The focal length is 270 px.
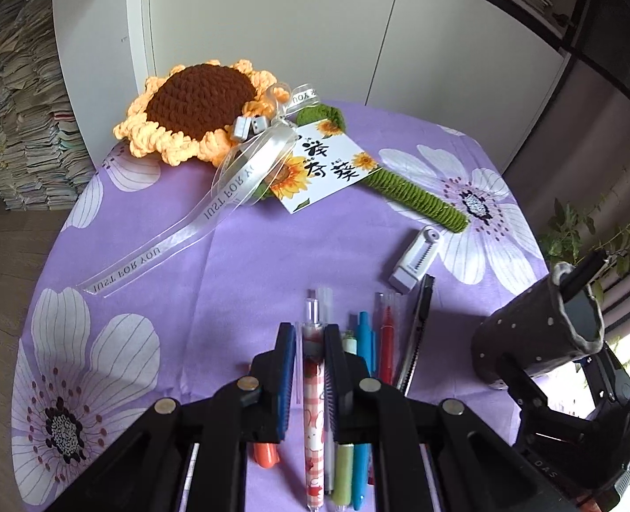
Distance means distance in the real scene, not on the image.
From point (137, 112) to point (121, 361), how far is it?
27.2 centimetres

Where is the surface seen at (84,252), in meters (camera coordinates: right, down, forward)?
(-0.213, -0.005, 0.184)

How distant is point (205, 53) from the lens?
443 mm

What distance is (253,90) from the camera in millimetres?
271

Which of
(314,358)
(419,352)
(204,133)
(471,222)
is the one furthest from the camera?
(471,222)

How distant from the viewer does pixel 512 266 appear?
0.830 feet

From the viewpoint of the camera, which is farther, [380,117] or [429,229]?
[380,117]

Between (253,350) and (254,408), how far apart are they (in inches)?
4.10

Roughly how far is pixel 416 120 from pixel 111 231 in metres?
0.467

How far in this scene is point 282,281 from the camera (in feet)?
0.662

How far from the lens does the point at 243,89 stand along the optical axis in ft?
0.838

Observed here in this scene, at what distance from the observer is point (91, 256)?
0.183m

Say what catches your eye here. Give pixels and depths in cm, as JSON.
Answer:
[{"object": "correction tape", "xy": [413, 258], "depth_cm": 21.7}, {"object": "pink patterned pen", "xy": [315, 399], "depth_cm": 11.3}, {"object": "crochet sunflower", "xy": [196, 108], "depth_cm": 22.5}]

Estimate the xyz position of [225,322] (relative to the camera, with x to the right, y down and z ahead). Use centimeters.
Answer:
(-6.2, 4.6, 17.7)

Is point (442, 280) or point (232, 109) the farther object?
point (232, 109)

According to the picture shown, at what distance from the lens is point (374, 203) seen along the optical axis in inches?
10.40

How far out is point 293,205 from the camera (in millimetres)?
217

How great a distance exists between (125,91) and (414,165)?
0.627 metres
